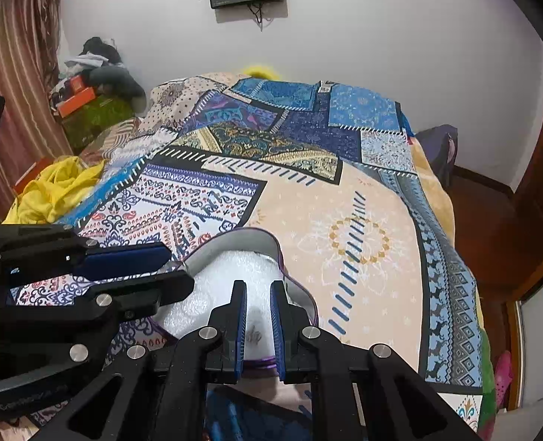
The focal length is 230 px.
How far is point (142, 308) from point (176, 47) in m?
1.650

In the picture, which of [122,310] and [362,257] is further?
[362,257]

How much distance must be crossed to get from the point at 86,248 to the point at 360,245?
0.197 m

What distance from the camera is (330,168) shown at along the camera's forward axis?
268 mm

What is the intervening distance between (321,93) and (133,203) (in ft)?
2.028

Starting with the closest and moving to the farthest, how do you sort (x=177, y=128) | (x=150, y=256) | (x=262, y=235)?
(x=150, y=256), (x=262, y=235), (x=177, y=128)

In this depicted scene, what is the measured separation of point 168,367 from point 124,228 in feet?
0.691

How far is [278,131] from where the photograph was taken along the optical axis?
1.700 feet

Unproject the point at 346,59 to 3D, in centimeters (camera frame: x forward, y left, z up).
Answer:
(100.7, -43.0, 89.4)

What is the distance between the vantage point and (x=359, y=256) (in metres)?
0.177

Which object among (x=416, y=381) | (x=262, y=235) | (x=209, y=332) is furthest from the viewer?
(x=262, y=235)

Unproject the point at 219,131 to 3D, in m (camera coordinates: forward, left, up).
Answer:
(0.318, 0.075, 0.132)

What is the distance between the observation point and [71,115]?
101.2cm

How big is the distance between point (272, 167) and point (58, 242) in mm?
223

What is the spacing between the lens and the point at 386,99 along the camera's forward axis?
53.2 centimetres

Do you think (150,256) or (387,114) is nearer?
(150,256)

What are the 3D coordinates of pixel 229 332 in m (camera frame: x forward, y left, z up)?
(0.078, 0.015, -0.042)

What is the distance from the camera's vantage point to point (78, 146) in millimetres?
1252

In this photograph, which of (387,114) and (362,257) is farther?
(387,114)

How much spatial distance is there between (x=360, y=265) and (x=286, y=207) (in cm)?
9.2

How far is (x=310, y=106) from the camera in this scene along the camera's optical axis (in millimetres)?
601

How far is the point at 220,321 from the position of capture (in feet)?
0.279

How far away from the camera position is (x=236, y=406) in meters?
0.101
